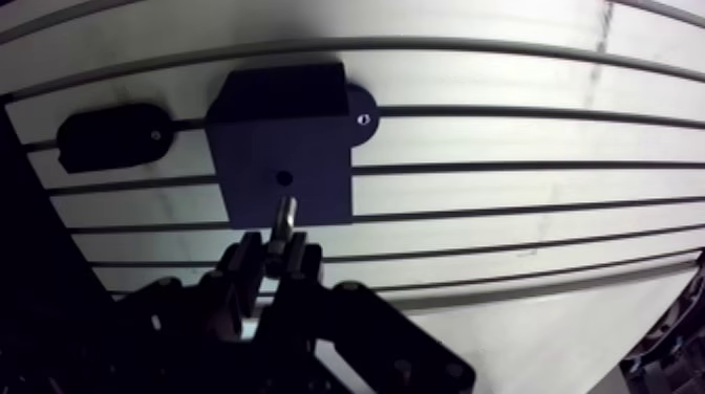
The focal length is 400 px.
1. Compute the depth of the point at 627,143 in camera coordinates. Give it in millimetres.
Roughly 291 mm from the viewpoint.
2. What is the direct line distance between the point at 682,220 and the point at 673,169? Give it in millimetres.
Looks like 106 mm.
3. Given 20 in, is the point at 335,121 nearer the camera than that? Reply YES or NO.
YES
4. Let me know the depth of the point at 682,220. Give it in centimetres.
Its depth is about 36.6 cm.
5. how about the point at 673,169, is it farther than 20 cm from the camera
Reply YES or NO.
YES
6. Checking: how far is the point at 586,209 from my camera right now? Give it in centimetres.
The depth is 34.4 cm.
